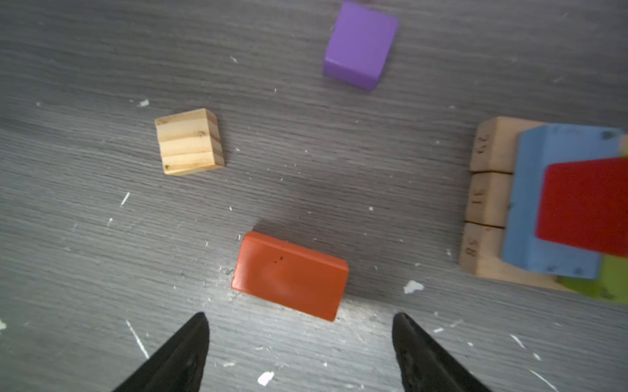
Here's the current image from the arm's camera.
In the wrist view, how should the gripper be shifted to sit in line with the purple cube at (360,46)?

The horizontal and vertical correction to target the purple cube at (360,46) is 3cm to the right and 10cm up.

Which way should the end effector shift to line up with the tower at (527,220), left or right?

With respect to the fingers, the tower at (527,220) is located on the right.

In this image, how far are the gripper's fingertips from the tan cube at (190,141)?

The tan cube at (190,141) sits 10cm from the gripper's fingertips.

how far forward along the gripper's axis is the tower at (527,220) relative to the finger tips

In the pointing direction, the distance still to close between the jaws and the tower at (527,220) is 2cm.

distance from fingertips to the orange block at (290,274)?

From the end effector fingertips to the orange block at (290,274) it is 3cm.

Gripper vs the tower at (527,220) in the camera picture: move up or move down to point straight at it?

For the jaws to point directly at the tower at (527,220), the camera frame direction is up.

